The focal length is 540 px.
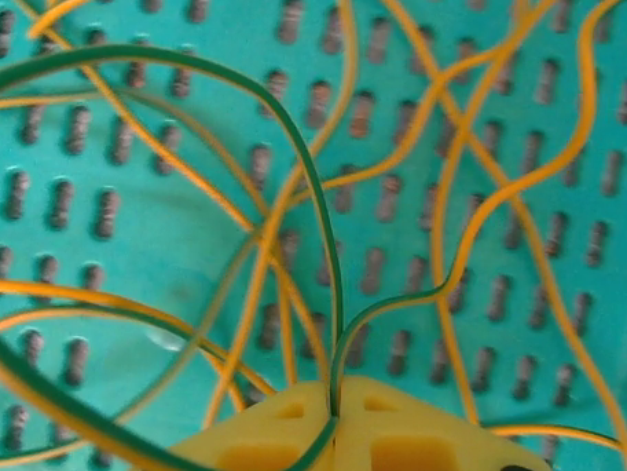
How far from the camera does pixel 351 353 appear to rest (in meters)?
0.109

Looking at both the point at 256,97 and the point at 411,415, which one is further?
the point at 256,97

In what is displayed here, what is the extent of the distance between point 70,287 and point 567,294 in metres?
0.100

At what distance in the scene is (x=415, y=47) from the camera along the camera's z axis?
102mm

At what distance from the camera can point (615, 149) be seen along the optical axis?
0.107 m

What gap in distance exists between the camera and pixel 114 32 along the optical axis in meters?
0.103

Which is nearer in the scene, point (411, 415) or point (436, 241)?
point (411, 415)

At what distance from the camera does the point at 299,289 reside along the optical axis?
0.358 ft

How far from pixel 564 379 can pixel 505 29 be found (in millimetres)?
72

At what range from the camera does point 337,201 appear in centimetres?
10.6

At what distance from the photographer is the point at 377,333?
0.109 meters

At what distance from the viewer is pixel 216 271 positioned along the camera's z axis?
10.6 cm

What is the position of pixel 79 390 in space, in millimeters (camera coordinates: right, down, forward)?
(-46, 30, 109)

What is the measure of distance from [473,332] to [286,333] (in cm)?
3.8

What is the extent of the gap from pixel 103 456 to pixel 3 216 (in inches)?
2.04

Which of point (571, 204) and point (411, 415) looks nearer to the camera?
point (411, 415)

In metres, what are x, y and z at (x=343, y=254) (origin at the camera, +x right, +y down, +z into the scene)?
(0.006, 0.004, 0.107)

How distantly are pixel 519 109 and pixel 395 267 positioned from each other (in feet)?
0.133

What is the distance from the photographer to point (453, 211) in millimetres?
107

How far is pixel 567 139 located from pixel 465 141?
0.84 inches

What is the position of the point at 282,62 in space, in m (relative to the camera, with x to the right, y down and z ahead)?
(-0.006, -0.034, 0.104)
